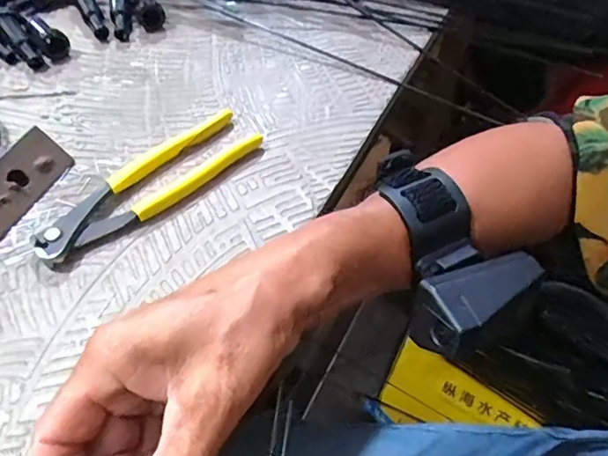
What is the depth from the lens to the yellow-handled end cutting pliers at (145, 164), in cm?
35.8
